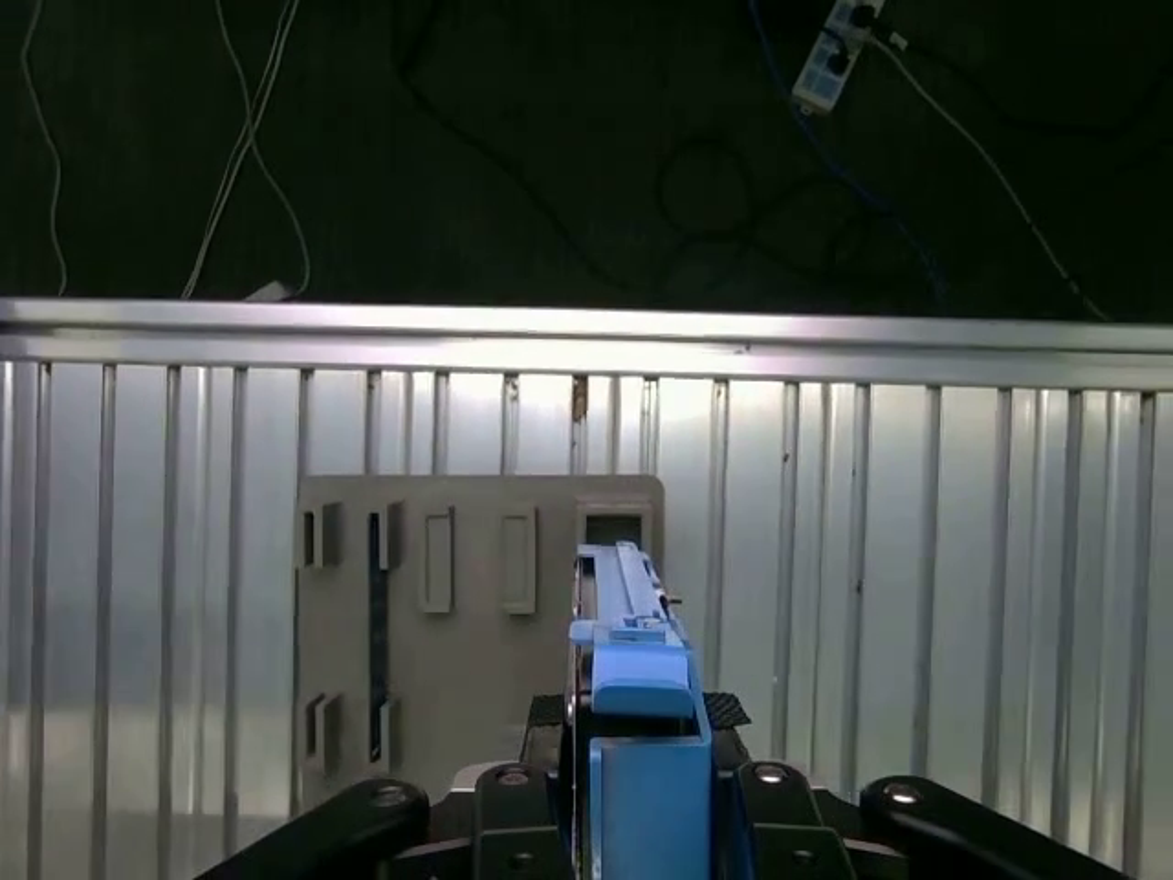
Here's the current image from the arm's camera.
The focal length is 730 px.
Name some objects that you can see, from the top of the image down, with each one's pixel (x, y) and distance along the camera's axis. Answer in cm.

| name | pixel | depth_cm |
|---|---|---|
| white power strip | [818, 88] | 120.3 |
| black cable | [1135, 114] | 118.9 |
| black cable | [503, 162] | 124.0 |
| black cable | [743, 235] | 122.2 |

